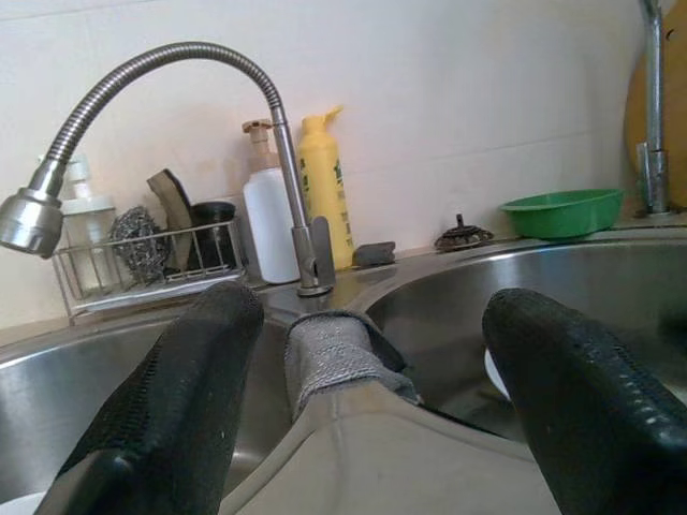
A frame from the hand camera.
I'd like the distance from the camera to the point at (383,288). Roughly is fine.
about 45 centimeters
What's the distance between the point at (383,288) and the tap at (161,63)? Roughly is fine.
about 29 centimeters
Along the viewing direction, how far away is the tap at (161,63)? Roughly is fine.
about 35 centimeters
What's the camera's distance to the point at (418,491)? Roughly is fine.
about 15 centimeters
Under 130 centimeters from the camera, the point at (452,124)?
yes
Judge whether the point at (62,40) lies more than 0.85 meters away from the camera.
no
